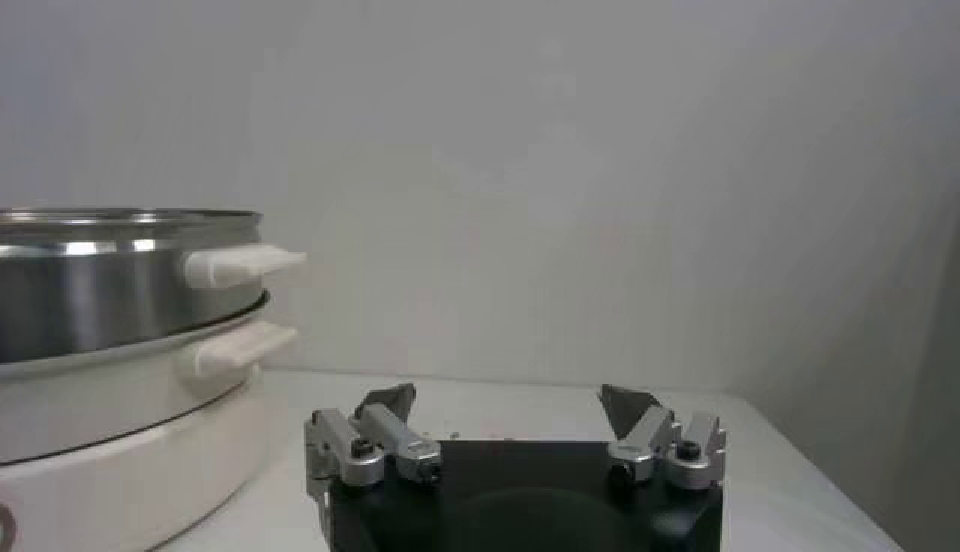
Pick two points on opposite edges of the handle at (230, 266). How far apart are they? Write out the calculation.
Real span ≈ 9.2 cm
Endpoints: (183, 272), (305, 257)
Span in the image = √((305 - 183)² + (272 - 257)²) = 123 px
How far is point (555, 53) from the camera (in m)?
0.571
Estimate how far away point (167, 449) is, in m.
0.321
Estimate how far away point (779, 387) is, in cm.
60.4
